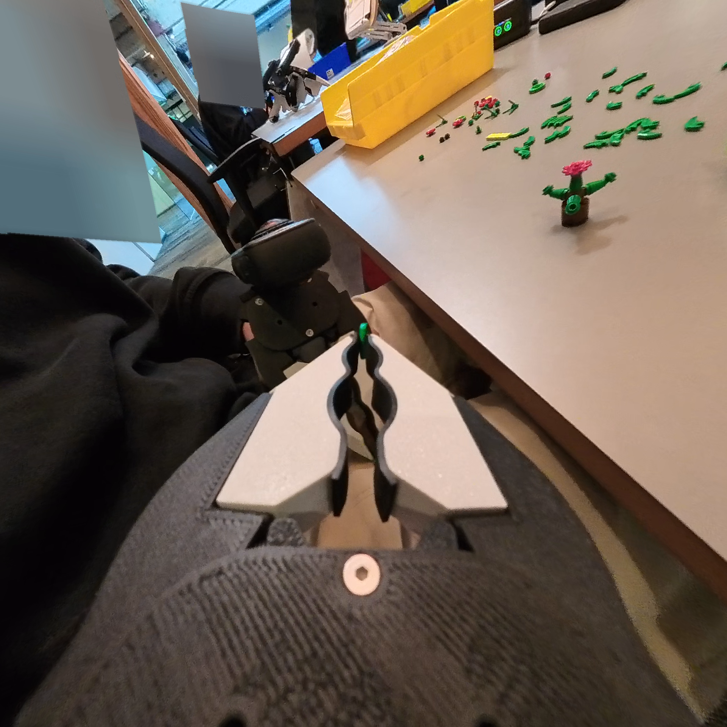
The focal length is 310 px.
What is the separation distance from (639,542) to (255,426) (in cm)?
18.3

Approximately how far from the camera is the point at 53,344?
199 mm

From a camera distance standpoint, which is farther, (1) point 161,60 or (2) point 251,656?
(1) point 161,60

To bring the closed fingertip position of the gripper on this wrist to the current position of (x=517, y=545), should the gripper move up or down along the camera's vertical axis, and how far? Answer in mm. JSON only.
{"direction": "down", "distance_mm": 49}

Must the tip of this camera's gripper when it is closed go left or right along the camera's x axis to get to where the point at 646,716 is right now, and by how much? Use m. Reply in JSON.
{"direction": "right", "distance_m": 0.034}

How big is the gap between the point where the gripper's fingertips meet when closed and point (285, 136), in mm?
862

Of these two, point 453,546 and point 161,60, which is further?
point 161,60

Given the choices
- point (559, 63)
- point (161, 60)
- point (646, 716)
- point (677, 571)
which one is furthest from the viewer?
point (161, 60)

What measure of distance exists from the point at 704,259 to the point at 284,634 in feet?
0.767

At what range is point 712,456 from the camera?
10.8 cm

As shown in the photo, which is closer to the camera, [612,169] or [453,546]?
[453,546]

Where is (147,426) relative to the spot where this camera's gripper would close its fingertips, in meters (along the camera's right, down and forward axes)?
(-0.145, 0.057, 0.053)

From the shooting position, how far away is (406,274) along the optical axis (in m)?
0.264

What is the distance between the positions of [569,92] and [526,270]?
315mm

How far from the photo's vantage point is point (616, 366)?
0.462 ft

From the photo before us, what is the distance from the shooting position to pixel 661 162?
0.698ft

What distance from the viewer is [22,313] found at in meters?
0.195

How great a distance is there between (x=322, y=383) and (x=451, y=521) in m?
0.055

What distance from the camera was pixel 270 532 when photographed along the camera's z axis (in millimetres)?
59

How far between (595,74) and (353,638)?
0.551m

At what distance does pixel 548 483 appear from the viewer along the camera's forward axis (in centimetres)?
6.9

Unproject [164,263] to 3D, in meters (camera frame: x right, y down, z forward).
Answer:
(-2.734, -1.371, 4.191)

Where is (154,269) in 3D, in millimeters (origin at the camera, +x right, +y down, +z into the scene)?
(-2924, -1315, 4264)

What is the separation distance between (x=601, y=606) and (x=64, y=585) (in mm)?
223

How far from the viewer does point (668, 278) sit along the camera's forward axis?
157mm

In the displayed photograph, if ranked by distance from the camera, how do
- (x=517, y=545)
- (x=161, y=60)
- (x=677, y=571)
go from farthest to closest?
(x=161, y=60), (x=677, y=571), (x=517, y=545)

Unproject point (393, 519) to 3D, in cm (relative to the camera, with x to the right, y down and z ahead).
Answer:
(1.8, 9.5, 18.5)
